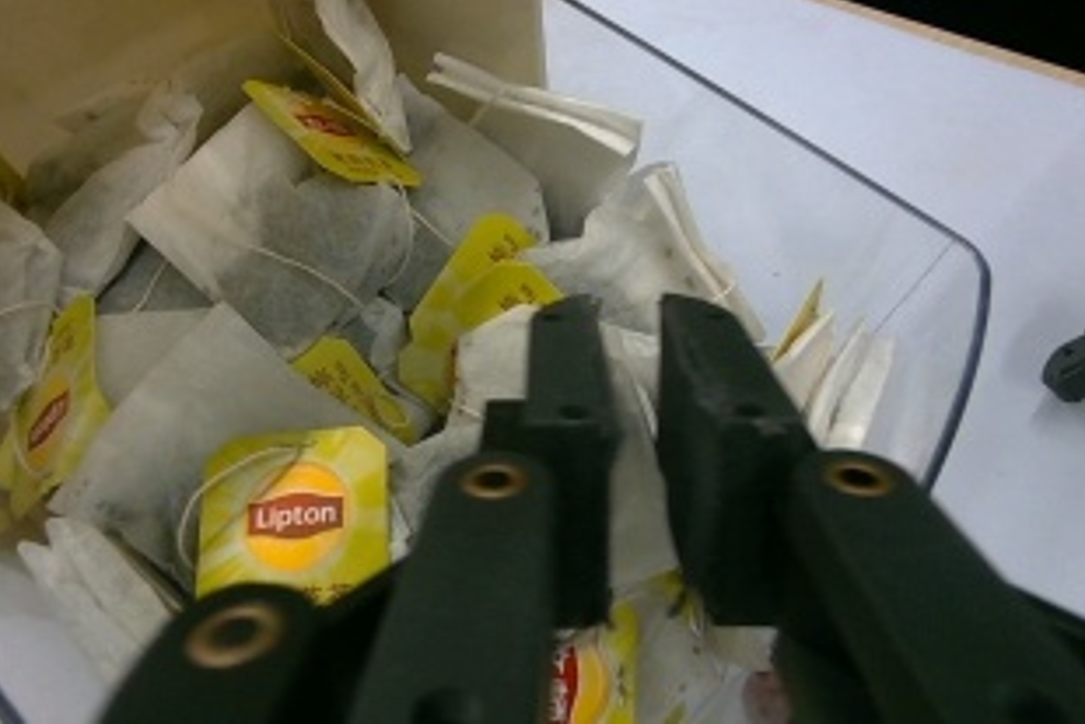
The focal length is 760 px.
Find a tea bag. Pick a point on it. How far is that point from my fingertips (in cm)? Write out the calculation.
Where the fingertips would meet: at (632, 355), depth ~ 11.4 cm
Tea bag: at (281, 236), depth ~ 13.5 cm
Ahead = object depth - fingertip depth = 13.5 - 11.4 = 2.1 cm
Right of the fingertips ~ -6.0 cm
Down from the fingertips ~ -2.0 cm
Straight-line distance = sqrt(ahead**2 + right**2 + down**2) = sqrt(2.1**2 + (-6.0)**2 + (-2.0)**2) = 6.7 cm
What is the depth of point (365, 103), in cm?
14.5
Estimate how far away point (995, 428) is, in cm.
25.5
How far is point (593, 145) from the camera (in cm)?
13.9
